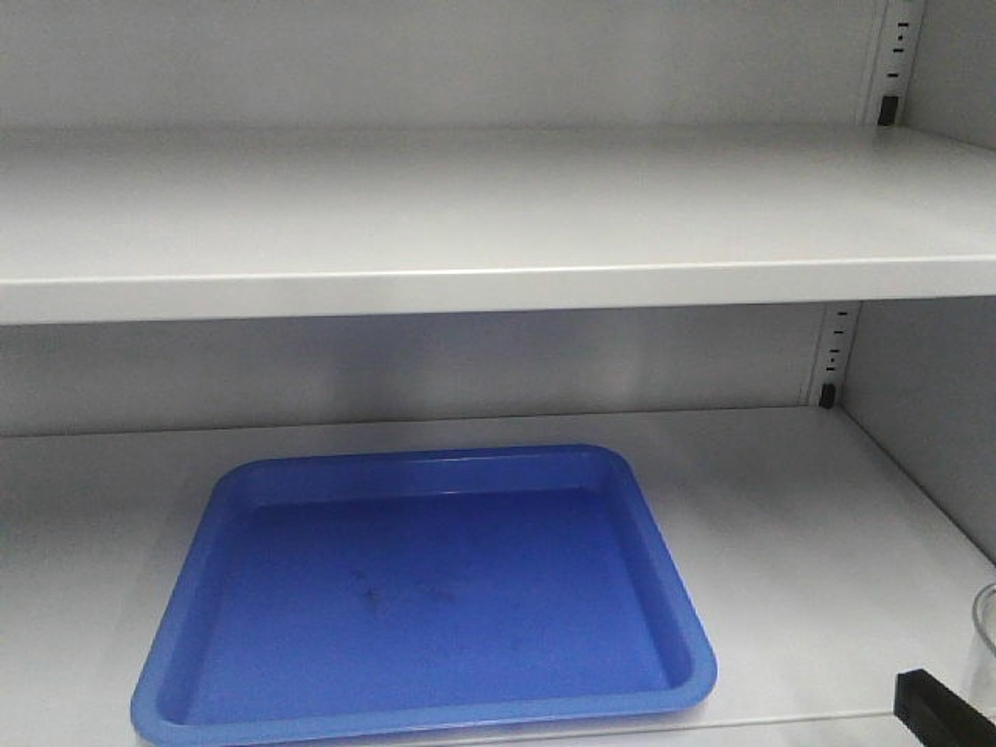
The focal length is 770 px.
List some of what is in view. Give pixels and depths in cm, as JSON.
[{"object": "black lower shelf clip", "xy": [828, 389], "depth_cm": 78.3}, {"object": "black shelf support clip", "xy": [890, 105], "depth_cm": 66.1}]
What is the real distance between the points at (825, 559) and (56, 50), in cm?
70.8
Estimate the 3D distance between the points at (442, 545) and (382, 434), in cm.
17.5
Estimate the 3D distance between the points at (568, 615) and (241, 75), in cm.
49.1
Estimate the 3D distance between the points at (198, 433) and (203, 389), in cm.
4.2
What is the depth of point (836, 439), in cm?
73.3
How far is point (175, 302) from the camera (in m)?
0.32
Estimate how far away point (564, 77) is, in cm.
64.1
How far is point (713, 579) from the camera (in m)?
0.56
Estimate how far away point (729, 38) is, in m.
0.64
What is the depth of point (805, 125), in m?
0.67
